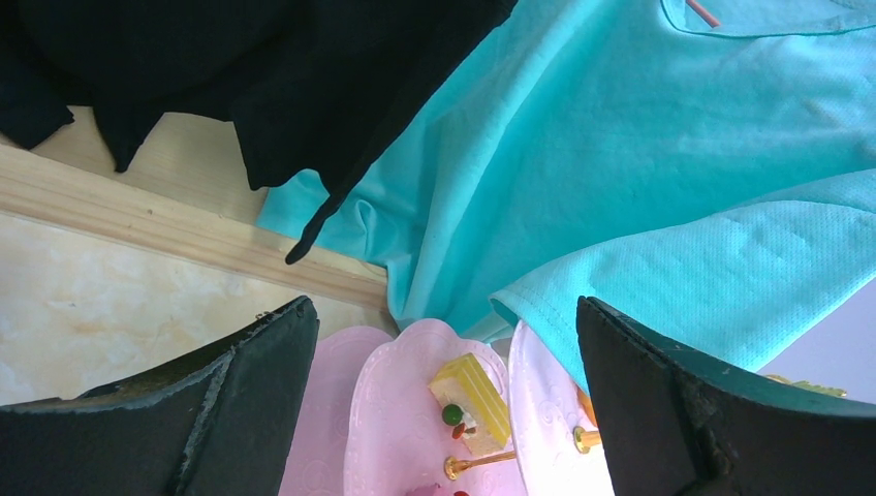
Which way the black garment seen at 320,71 moves to reach the yellow cake seen at 461,386, left or right in the image: right.
The yellow cake seen at 461,386 is the target; the vertical direction the black garment seen at 320,71 needs to travel in the image is down.
